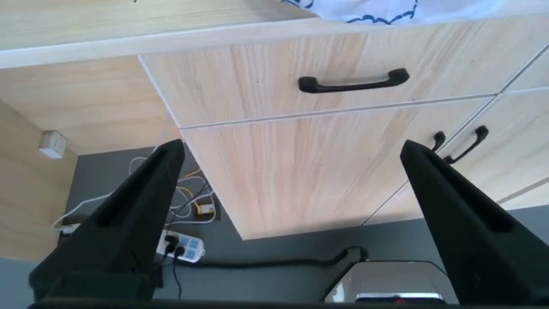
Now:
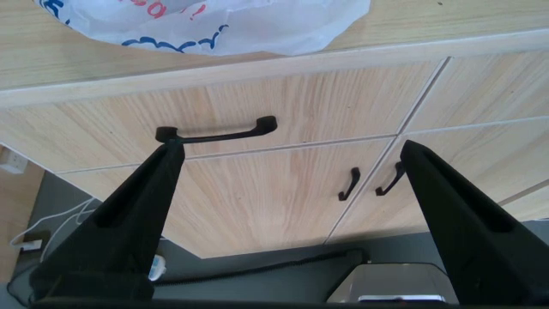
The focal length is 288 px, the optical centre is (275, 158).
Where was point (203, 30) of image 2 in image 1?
out of view
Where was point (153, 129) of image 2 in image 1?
[296, 79]
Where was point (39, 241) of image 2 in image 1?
[77, 225]
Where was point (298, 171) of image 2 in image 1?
[389, 134]
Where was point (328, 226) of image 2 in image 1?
[378, 202]
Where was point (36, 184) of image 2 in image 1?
[72, 169]
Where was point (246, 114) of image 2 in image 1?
[383, 65]
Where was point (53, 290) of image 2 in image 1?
on the gripper
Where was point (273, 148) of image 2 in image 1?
[384, 105]
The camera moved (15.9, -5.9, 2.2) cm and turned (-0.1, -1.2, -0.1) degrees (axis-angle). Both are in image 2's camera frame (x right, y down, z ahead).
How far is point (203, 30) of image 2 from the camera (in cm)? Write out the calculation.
Same point in image 1: out of view, so can't triangulate
Depth: about 18.6 cm
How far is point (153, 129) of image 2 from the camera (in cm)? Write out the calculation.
Same point in image 1: (296, 79)
Lens distortion: small
Corrected for the turn = (296, 79) rotated by (0.1, 1.2, 0.1) degrees = (302, 78)
Shift in x = 302 - 153 = 149 px
Pixels from centre = 302 - 275 = 27 px
Depth = (focal length * move right - pixels from centre * move ahead) / shift = (288 * 15.9 - 27 * 2.2) / 149 = (4579.2 - 59.4) / 149 = 4519.8 / 149 = 30.3 cm
